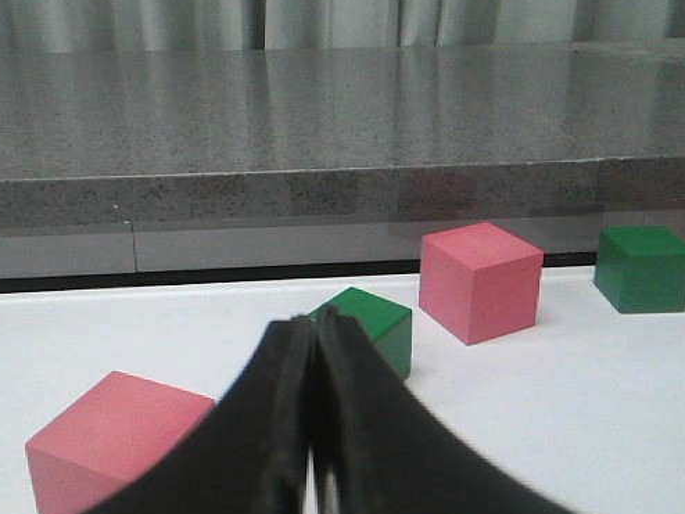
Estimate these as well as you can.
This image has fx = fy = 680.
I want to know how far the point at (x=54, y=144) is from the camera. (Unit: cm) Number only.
58.9

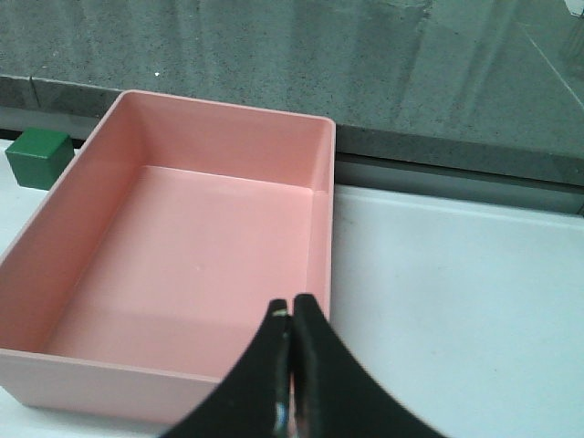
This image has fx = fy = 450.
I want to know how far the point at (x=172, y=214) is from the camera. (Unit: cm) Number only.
50.4

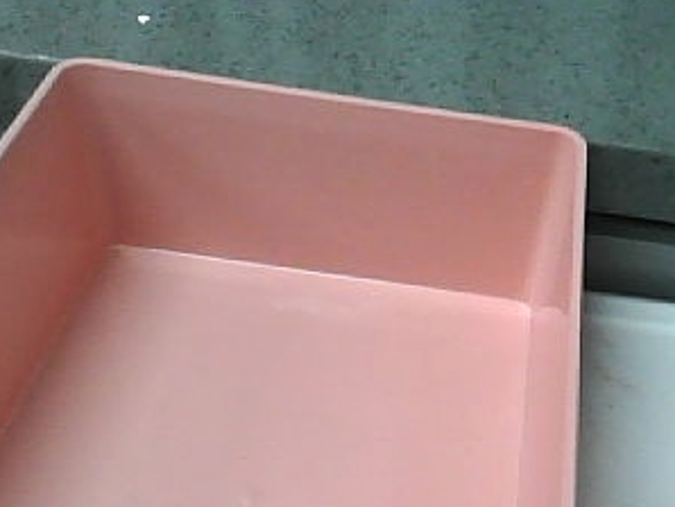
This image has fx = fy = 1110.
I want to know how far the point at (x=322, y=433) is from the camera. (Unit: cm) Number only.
48.5

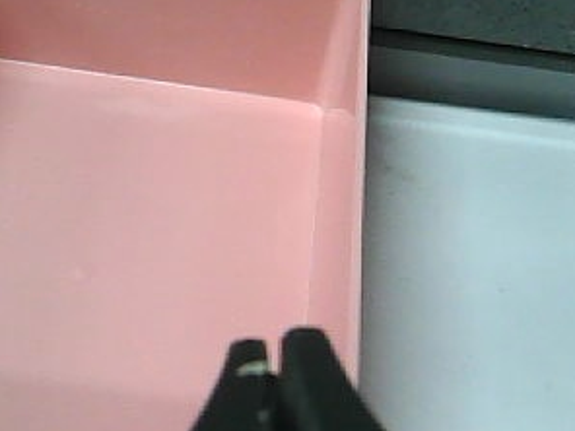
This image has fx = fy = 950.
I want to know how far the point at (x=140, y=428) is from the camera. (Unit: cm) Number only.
40.7

